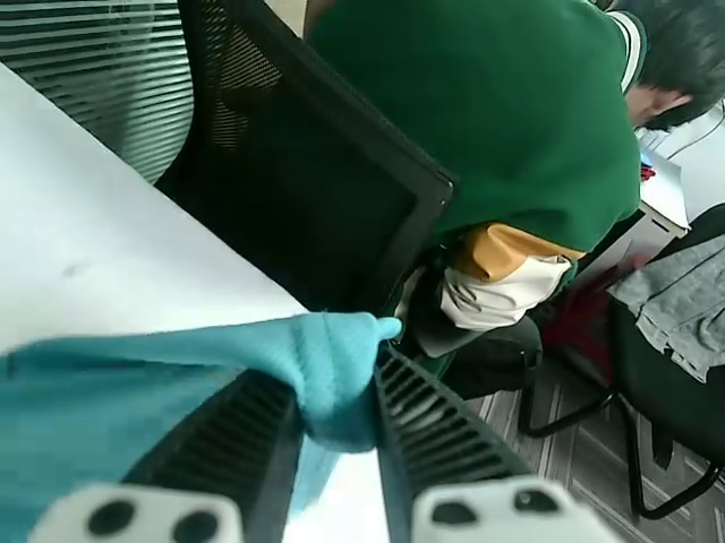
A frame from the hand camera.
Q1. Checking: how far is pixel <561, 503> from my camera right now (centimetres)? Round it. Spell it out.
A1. Seven centimetres

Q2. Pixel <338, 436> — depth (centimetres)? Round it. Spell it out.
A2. Twelve centimetres

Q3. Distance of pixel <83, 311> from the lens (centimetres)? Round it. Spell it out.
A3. Forty-three centimetres

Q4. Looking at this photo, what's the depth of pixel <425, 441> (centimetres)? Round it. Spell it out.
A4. Nine centimetres

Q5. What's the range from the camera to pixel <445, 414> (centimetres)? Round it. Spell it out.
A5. Ten centimetres

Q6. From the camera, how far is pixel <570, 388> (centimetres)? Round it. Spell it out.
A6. One hundred ninety-two centimetres

